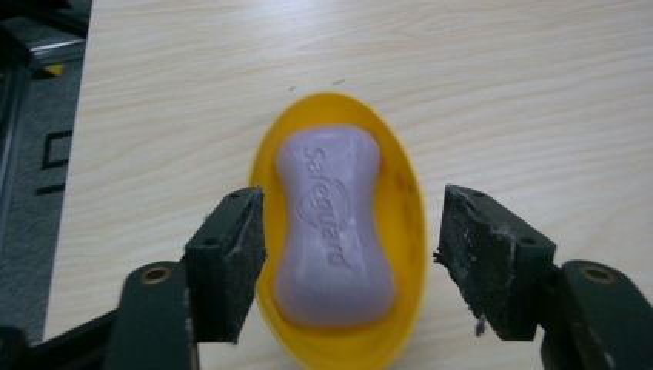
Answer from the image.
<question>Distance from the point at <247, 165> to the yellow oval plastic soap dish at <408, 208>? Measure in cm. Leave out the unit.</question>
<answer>11.0</answer>
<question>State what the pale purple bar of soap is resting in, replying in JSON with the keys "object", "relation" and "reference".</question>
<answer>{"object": "bar of soap", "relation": "in", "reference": "yellow dish"}</answer>
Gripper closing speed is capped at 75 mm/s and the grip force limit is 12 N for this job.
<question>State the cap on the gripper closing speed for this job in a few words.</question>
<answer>75 mm/s</answer>
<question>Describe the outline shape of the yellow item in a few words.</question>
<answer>An elongated oval</answer>
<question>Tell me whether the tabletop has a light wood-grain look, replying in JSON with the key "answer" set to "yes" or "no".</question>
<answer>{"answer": "yes"}</answer>
